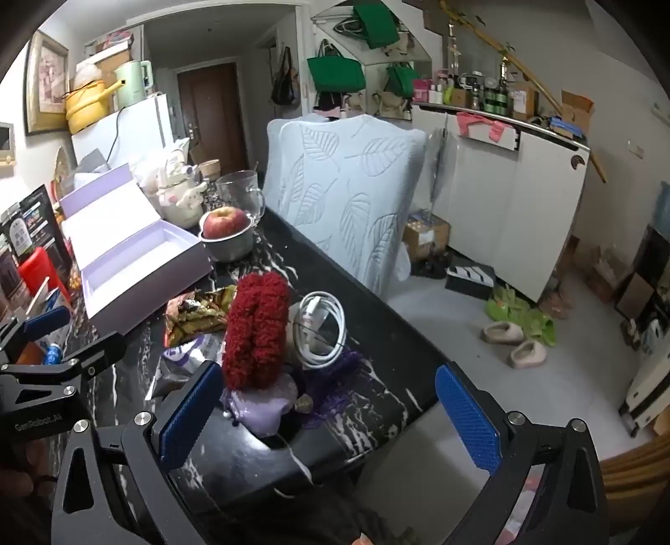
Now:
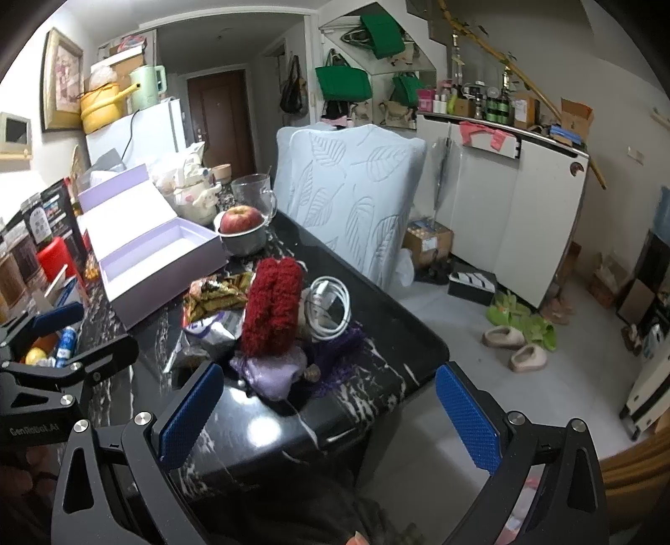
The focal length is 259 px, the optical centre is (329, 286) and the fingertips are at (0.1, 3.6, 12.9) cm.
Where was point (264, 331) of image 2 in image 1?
[246, 365]
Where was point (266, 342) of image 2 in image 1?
[249, 377]
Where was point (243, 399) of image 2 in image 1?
[230, 431]
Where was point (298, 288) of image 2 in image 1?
[284, 311]
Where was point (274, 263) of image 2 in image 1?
[257, 280]
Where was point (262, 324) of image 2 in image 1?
[243, 357]
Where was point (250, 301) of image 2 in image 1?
[229, 328]
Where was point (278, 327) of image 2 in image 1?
[261, 359]
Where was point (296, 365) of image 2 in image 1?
[285, 399]
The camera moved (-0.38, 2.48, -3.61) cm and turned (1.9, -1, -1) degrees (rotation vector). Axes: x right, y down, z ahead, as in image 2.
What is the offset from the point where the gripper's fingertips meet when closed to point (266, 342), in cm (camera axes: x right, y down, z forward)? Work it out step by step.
Same point in image 1: (249, 377)
Lens distortion: too large to triangulate
Depth: about 21.5 cm
Right of the camera: about -5.5 cm
Down from the camera: about 4.9 cm
From the fingertips = (right, down, depth) - fingertips = (-5.5, 4.9, 21.5) - (0.1, 3.6, 12.9) = (-5.6, 1.3, 8.6) cm
Between the fingers? no
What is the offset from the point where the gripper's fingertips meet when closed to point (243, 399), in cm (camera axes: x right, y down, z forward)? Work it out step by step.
Same point in image 1: (230, 431)
Lens distortion: too large to triangulate
Depth: about 23.4 cm
Right of the camera: about -8.7 cm
Down from the camera: about 11.4 cm
From the fingertips = (right, down, depth) - fingertips = (-8.7, 11.4, 23.4) - (0.1, 3.6, 12.9) = (-8.8, 7.8, 10.5) cm
Between the fingers? no
